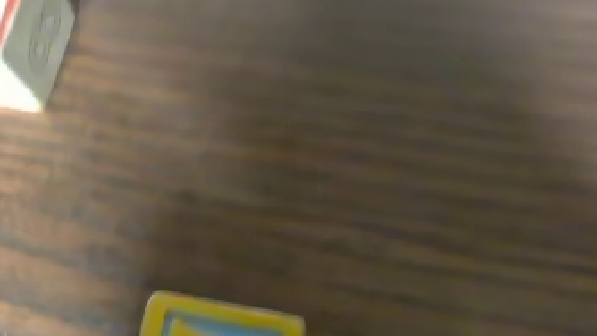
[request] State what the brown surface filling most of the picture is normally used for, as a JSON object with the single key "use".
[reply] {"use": "putting things on"}
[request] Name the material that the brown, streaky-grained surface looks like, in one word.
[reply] Wood
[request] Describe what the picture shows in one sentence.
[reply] A blurry close-up of a brown wood-grain surface, with part of a white object with a red edge at the top left and part of a yellow-bordered object with a blue inside at the bottom.
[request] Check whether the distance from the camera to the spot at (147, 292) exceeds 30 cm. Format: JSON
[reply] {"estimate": false}
